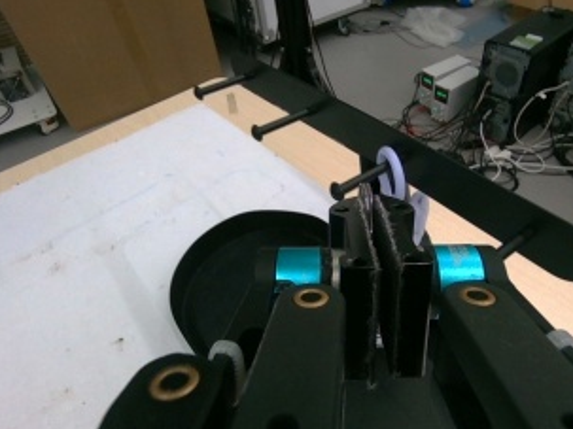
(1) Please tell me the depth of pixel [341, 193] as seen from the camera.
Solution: 0.174 metres
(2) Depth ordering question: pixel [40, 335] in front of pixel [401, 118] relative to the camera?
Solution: yes
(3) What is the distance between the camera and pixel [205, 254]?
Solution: 0.398 metres
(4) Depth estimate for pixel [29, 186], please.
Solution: 0.537 metres
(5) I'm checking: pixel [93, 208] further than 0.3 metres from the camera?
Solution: yes
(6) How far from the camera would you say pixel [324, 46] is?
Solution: 2.231 metres
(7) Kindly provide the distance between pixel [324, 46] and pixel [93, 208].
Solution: 2.013 metres
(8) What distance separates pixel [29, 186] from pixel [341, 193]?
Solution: 0.498 metres
